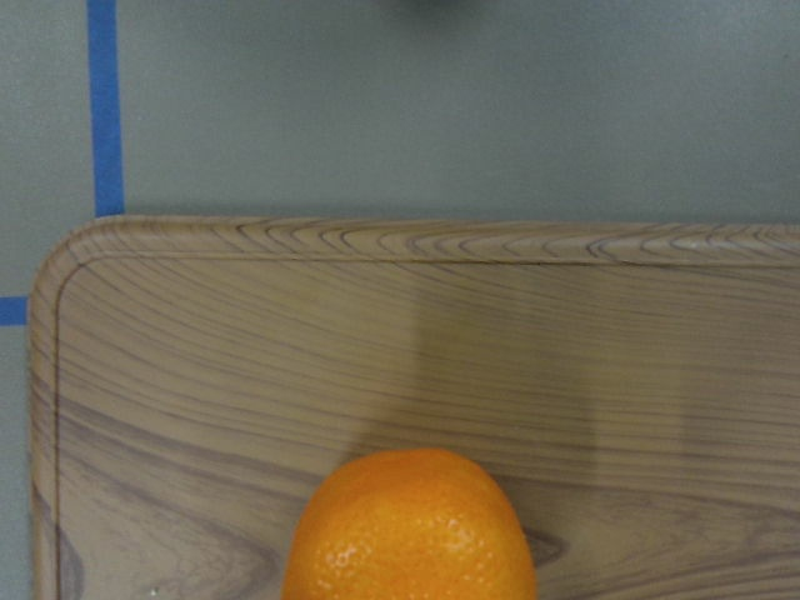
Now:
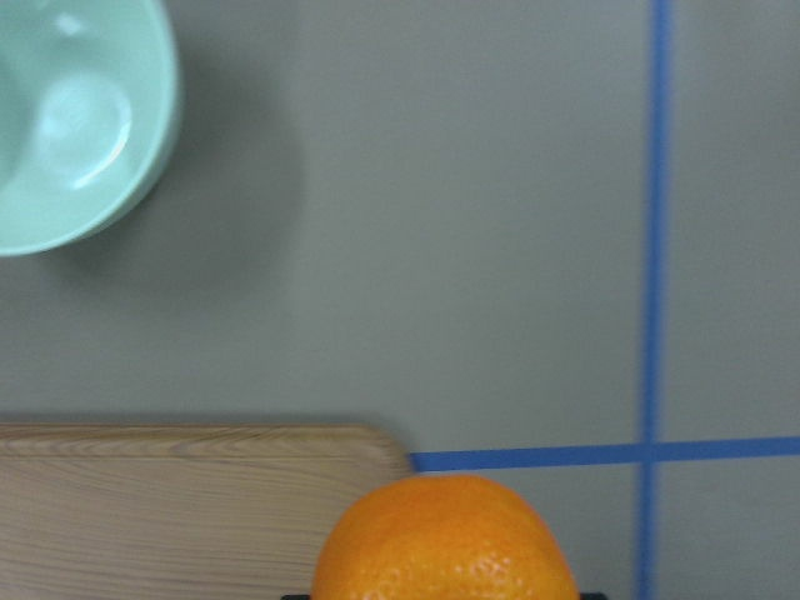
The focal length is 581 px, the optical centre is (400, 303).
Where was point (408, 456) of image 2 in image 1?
out of view
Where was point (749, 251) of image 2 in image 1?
out of view
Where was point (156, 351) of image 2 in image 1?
[542, 117]
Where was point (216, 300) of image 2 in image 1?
[630, 43]
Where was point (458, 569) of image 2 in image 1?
moved
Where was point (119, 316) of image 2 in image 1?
[490, 65]
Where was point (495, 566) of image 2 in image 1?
moved
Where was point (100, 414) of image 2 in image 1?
[459, 207]
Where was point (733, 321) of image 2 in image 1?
out of view
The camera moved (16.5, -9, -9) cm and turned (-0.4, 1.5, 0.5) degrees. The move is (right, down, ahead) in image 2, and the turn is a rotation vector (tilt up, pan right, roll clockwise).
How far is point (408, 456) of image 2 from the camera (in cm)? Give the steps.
Same point in image 1: out of view, so can't triangulate
Depth by eye ~ 29.6 cm
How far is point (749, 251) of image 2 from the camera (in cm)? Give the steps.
Same point in image 1: out of view, so can't triangulate
Depth by eye ~ 29.8 cm
